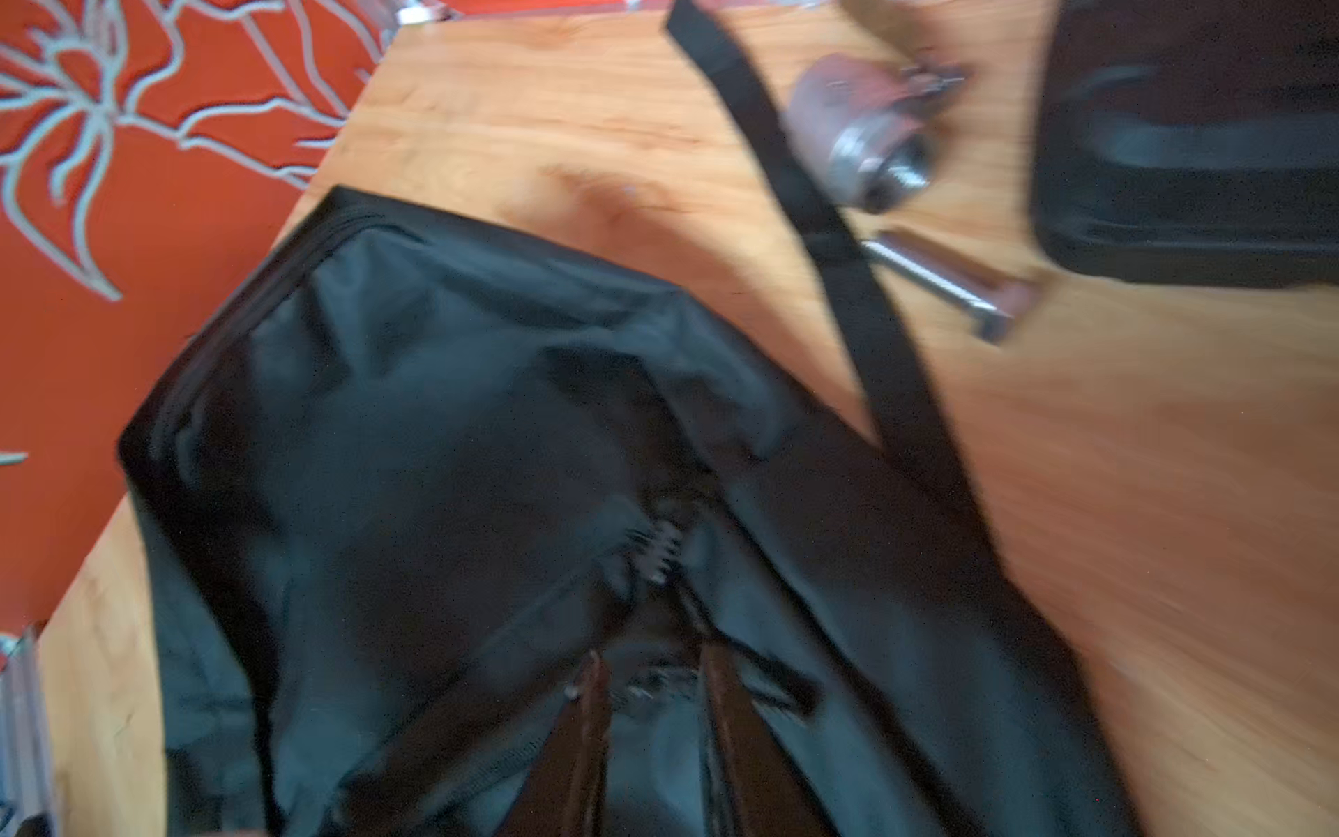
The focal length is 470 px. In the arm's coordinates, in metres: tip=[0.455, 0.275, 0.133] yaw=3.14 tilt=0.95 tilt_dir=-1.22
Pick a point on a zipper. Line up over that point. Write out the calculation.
Zipper: at (346, 222)
Where the gripper would land: (754, 648)
Offset right in the picture ≈ -0.162 m
Offset up in the picture ≈ 0.174 m
Picture right, in the arm's axes = (cos(yaw), sin(yaw)) = (cos(3.14), sin(3.14)) = (-1.000, 0.002)
Picture up, in the arm's axes = (-sin(yaw), cos(yaw)) = (-0.002, -1.000)
Move = offset right × picture right + offset up × picture up = -0.162 × (-1.000, 0.002) + 0.174 × (-0.002, -1.000) = (0.162, -0.174) m
New position = tip + move = (0.455, 0.275) + (0.162, -0.174) = (0.617, 0.101) m
Length of the move = √(0.162² + (-0.174)²) = 0.238 m
Lined up before the move (within 0.02 m)? 0.238 ≥ 0.02, so no
